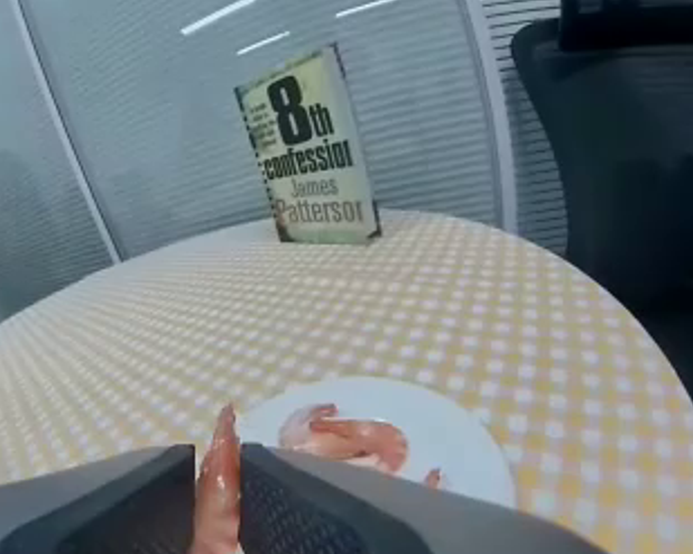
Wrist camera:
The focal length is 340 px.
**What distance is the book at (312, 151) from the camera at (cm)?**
43.1

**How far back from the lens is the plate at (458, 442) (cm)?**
16.8

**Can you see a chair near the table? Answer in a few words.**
Yes, a black one

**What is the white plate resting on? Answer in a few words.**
A checkered tablecloth

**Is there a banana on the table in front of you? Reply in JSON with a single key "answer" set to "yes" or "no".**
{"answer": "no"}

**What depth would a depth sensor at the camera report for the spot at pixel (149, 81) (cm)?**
67.2

